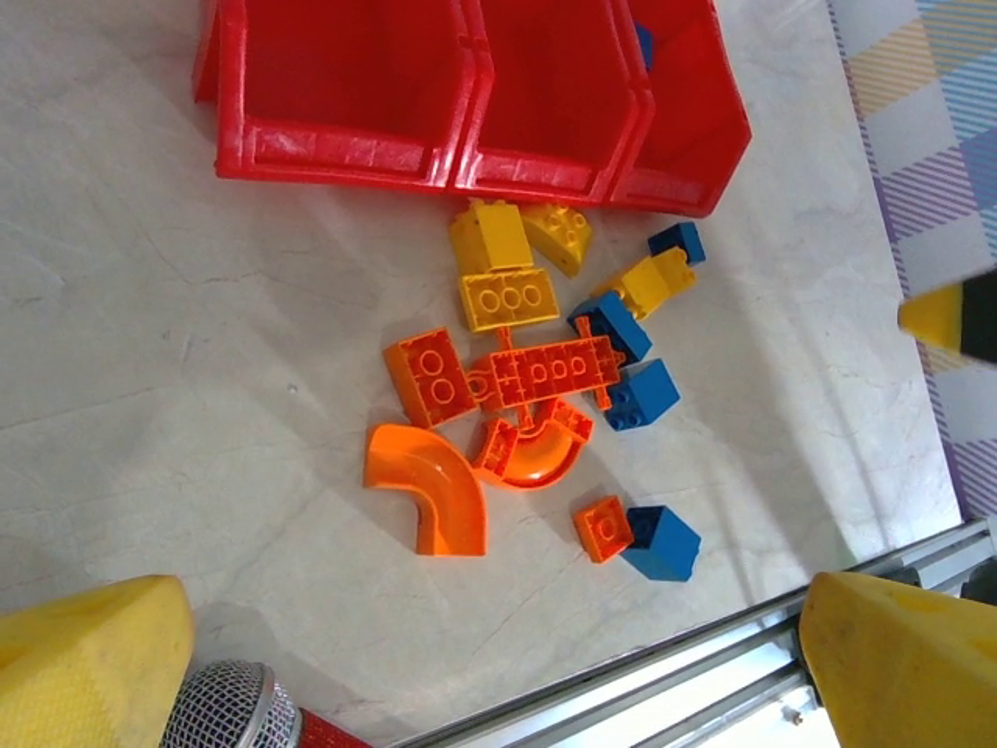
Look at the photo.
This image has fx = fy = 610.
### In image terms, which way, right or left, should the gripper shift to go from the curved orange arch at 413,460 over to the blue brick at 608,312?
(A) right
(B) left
(A) right

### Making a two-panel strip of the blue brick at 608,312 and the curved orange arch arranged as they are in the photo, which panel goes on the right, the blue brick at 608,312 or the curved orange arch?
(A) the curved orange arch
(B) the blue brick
(B) the blue brick

